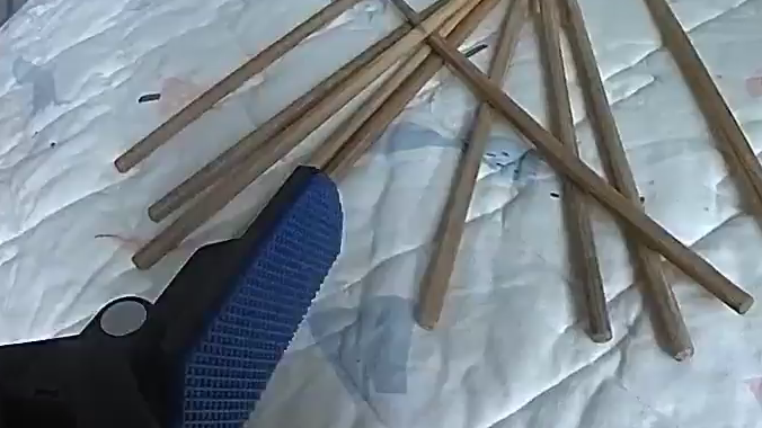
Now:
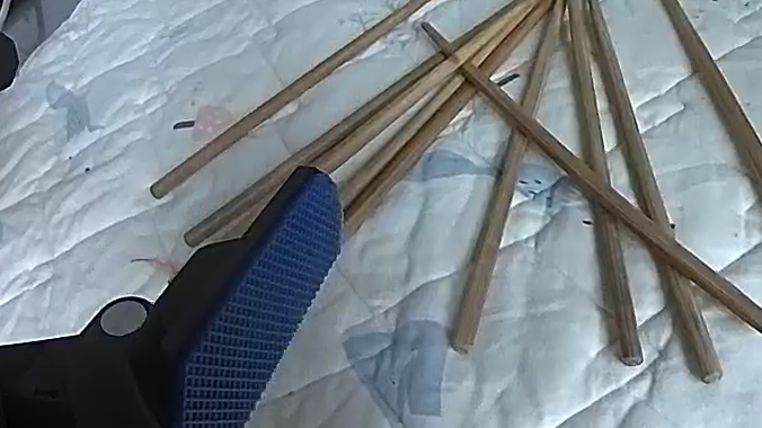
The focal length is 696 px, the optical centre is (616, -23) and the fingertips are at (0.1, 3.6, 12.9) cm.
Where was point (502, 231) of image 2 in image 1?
[468, 204]
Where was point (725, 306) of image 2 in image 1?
[697, 282]
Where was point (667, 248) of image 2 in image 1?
[639, 223]
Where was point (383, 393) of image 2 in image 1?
[349, 371]
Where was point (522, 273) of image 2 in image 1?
[489, 247]
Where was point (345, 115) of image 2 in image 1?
[311, 86]
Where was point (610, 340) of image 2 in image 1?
[578, 316]
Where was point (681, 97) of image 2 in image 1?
[651, 69]
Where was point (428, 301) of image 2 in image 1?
[394, 276]
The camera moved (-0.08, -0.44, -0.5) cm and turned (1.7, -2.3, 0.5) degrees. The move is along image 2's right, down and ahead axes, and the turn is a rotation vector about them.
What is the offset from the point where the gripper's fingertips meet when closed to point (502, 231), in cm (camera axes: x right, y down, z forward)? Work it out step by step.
In image 1: (468, 204)
Lens distortion: too large to triangulate
Estimated depth ≈ 25.5 cm
Right of the camera ≈ -4.4 cm
Down from the camera ≈ 9.9 cm
Offset = (right, down, depth) − fingertips = (-4.4, 9.9, 25.5) − (0.1, 3.6, 12.9) = (-4.5, 6.3, 12.6) cm
Between the fingers? no
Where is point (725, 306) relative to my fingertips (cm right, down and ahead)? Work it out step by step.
In image 1: (697, 282)
Lens distortion: too large to triangulate
Estimated depth ≈ 21.7 cm
Right of the camera ≈ 3.7 cm
Down from the camera ≈ 11.3 cm
Offset = (right, down, depth) − fingertips = (3.7, 11.3, 21.7) − (0.1, 3.6, 12.9) = (3.6, 7.7, 8.8) cm
Between the fingers? no
